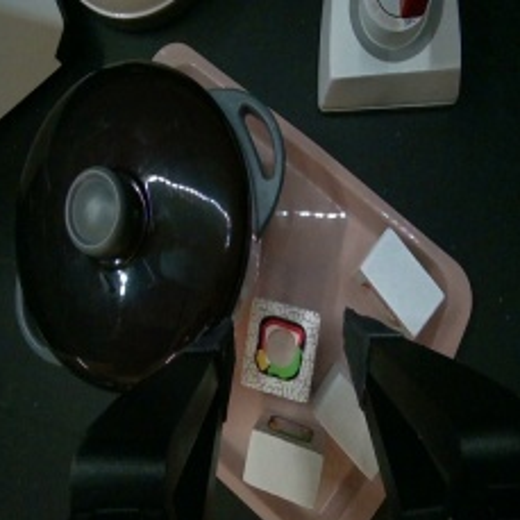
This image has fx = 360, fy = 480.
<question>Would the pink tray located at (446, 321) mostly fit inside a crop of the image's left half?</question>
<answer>no</answer>
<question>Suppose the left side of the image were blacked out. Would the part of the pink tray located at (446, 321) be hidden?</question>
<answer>no</answer>
